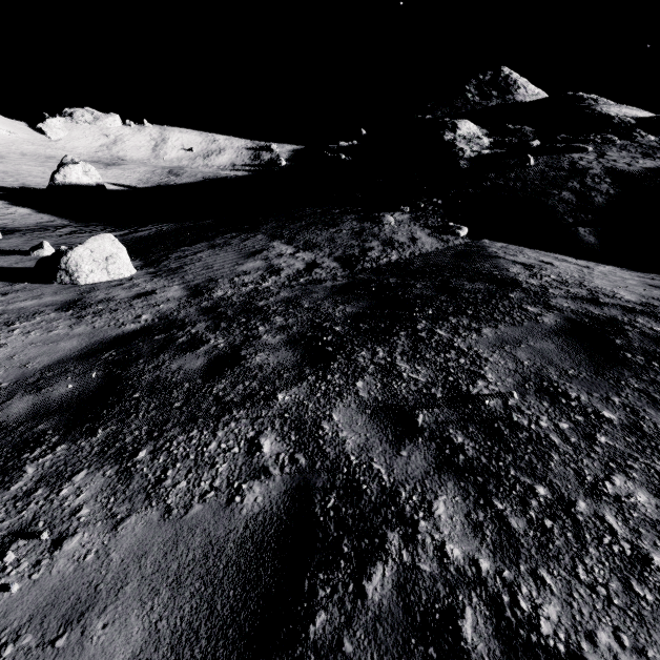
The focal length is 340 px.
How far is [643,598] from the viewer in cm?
151

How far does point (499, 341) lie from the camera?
3833mm

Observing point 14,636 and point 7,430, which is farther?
point 7,430

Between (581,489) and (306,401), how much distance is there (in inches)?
76.6

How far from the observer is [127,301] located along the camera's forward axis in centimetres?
628

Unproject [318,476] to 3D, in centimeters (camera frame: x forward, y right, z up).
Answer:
(218, -7, -95)

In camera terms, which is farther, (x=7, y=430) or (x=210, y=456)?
(x=7, y=430)

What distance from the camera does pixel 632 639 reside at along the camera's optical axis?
4.54 ft

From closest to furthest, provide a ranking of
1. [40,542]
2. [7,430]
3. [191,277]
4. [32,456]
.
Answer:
[40,542] → [32,456] → [7,430] → [191,277]

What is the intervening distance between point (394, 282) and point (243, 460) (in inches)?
214

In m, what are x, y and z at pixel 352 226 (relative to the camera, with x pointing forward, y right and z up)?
(12.55, 0.84, 3.87)

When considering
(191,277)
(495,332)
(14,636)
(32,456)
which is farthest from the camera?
(191,277)

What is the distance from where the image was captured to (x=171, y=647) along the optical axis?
1400 millimetres

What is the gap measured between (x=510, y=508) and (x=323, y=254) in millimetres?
8743

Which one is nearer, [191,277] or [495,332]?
[495,332]

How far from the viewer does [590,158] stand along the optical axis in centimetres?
1875

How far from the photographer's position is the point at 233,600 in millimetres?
1553

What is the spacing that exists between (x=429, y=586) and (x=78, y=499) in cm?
205

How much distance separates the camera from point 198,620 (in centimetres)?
149

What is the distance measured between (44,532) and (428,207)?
50.8 ft

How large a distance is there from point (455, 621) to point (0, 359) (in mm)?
5265

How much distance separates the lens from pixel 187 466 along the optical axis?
7.42 ft

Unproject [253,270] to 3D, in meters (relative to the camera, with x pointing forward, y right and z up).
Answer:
(8.23, -1.87, 1.46)
